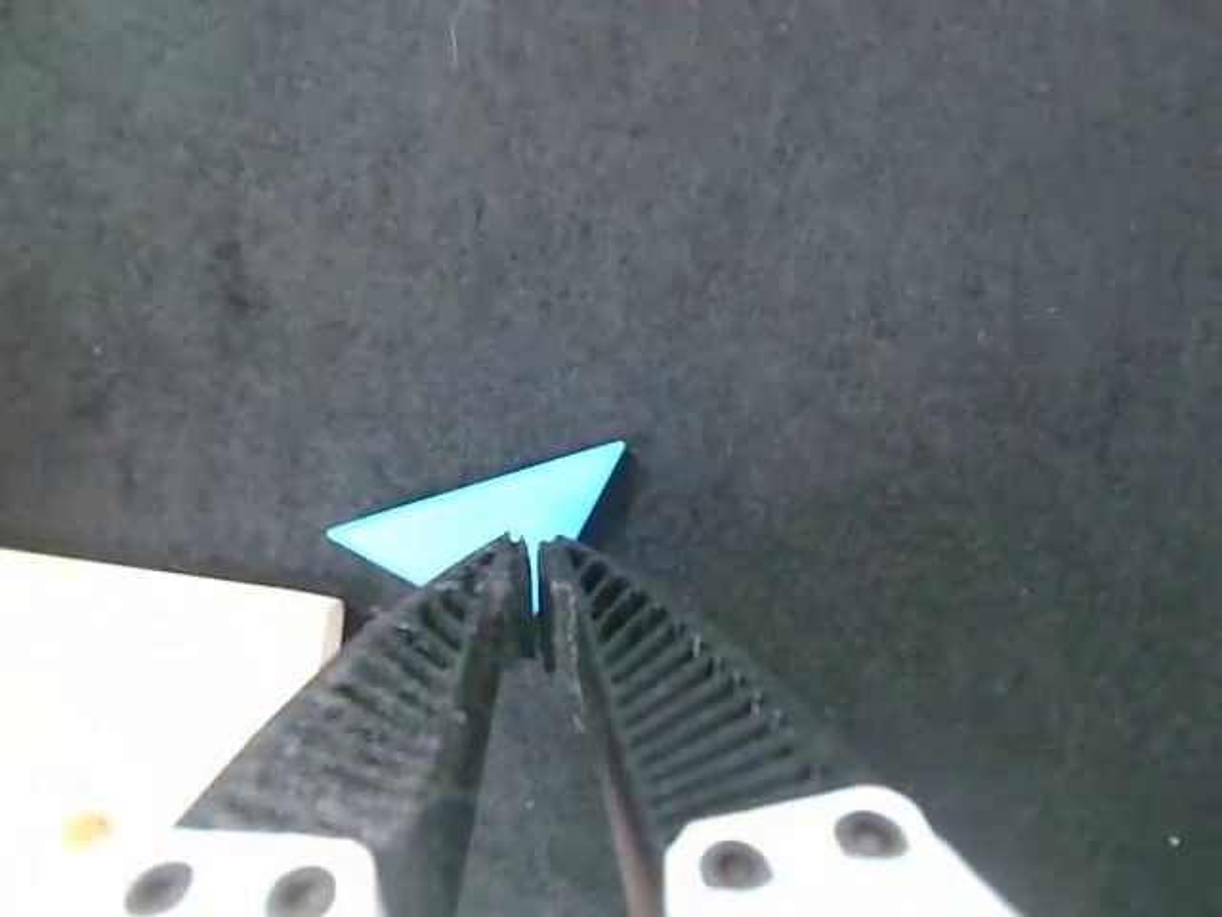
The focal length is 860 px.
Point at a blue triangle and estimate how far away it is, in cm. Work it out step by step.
Pixel: (489, 512)
Edge pixels: (373, 565), (627, 486)
Size in pixels = √((627 − 373)² + (565 − 486)²) = 266 px
True size ≈ 4.2 cm
Depth = focal length × true size / size in pixels = 860 × 4.2 / 266 = 13.6 cm
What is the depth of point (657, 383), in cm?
13.9
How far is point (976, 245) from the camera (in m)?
0.14
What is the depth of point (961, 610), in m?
0.14
